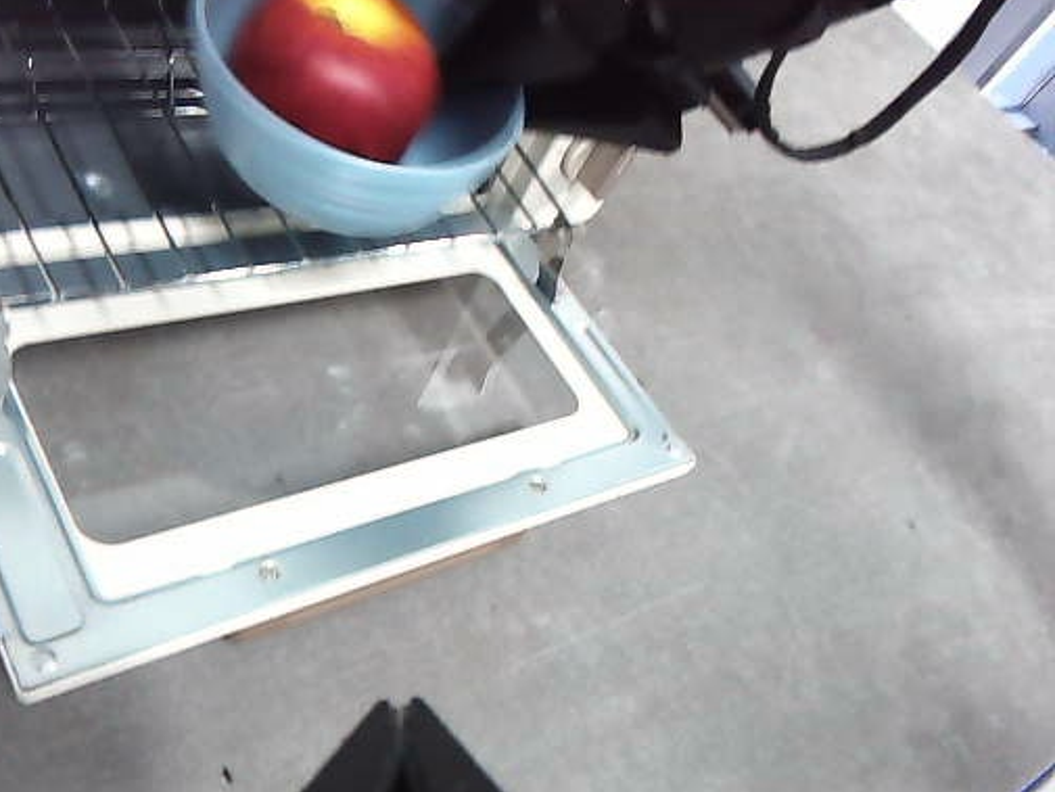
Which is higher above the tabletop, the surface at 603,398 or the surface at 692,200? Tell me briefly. The surface at 603,398 is higher.
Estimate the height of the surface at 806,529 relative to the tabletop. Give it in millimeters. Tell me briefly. It's 0 mm up.
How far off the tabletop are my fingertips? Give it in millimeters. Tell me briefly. The drop is 211 mm.
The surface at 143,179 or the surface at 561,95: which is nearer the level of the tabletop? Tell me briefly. It's the surface at 143,179.
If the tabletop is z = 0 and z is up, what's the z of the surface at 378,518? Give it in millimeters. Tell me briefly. Its height is 40 mm.
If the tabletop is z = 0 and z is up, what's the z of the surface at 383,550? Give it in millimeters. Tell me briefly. Its height is 41 mm.
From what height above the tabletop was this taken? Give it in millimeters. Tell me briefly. The camera is at 323 mm.
